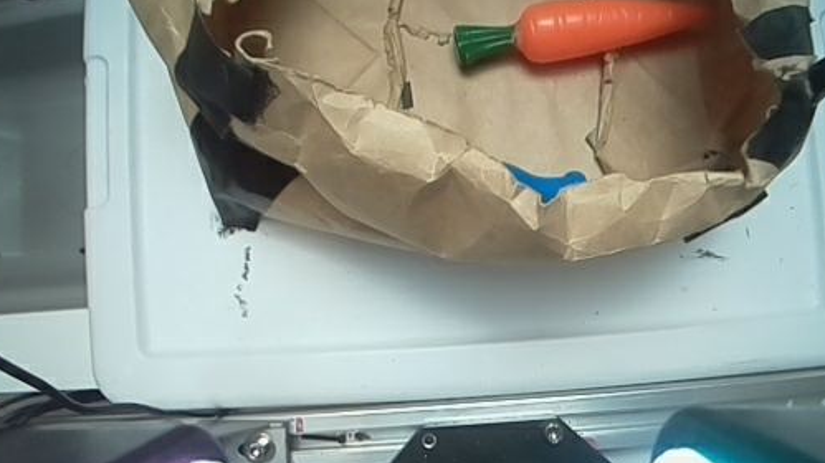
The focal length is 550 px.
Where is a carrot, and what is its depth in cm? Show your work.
Location: (561, 30)
Endpoints: (457, 45), (707, 9)
Size in the image = √((707 − 457)² + (45 − 9)²) = 253 px
Real size ≈ 13.5 cm
Distance = focal length × real size / size in the image = 550 × 13.5 / 253 = 29.3 cm
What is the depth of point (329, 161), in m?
0.189
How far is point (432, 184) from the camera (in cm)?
18.2
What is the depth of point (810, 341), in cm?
27.5
